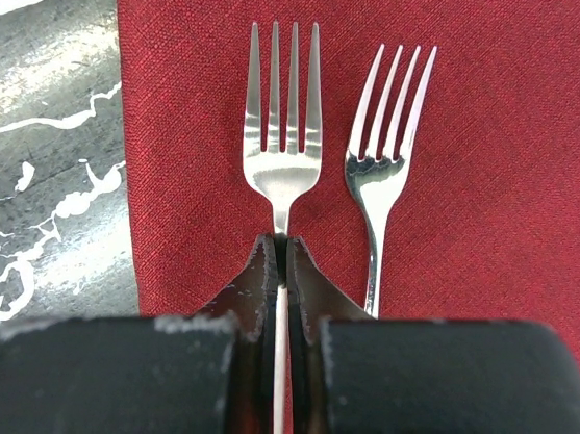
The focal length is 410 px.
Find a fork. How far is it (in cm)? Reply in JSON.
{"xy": [374, 179], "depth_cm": 16.1}
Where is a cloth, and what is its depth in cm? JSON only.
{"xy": [502, 231], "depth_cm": 17.5}
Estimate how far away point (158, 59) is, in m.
0.13
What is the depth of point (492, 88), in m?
0.16
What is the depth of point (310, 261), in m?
0.11
